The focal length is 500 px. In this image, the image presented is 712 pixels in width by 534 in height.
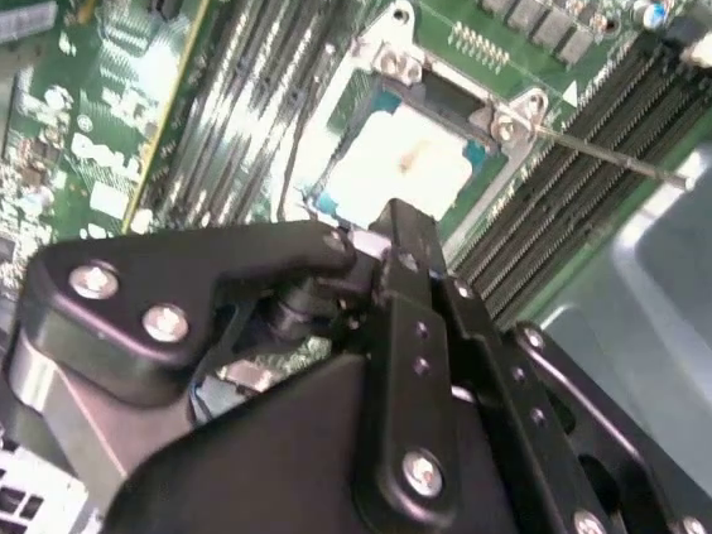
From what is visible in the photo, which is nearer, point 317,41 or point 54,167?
point 317,41

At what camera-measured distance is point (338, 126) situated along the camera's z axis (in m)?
0.182

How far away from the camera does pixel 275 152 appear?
18.8 centimetres

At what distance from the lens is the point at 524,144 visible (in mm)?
184

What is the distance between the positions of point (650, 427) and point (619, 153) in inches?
3.84

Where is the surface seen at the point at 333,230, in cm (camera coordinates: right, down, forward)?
(-0.5, -0.9, 11.6)

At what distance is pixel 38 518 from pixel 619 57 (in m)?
0.310

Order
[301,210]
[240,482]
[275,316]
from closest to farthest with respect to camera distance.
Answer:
[240,482], [275,316], [301,210]

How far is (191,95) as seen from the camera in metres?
0.166

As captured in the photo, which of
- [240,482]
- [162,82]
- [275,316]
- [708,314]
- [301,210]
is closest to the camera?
[240,482]

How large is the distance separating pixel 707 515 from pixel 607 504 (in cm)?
1.6

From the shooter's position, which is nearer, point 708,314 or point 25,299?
point 25,299

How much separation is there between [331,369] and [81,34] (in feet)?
0.516

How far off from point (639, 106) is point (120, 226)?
208mm

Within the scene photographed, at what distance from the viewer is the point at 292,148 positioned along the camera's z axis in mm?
188

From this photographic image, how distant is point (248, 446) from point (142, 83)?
0.158 m

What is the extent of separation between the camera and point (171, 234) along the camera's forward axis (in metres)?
0.087

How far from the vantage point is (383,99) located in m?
0.171

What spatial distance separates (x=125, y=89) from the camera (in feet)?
0.586

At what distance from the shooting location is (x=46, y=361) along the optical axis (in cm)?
6.7

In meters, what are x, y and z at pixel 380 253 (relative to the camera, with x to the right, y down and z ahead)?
(0.006, -0.004, 0.128)

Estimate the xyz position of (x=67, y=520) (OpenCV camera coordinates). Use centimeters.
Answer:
(-13.6, 11.9, 23.9)

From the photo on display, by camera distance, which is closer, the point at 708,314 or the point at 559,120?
the point at 708,314
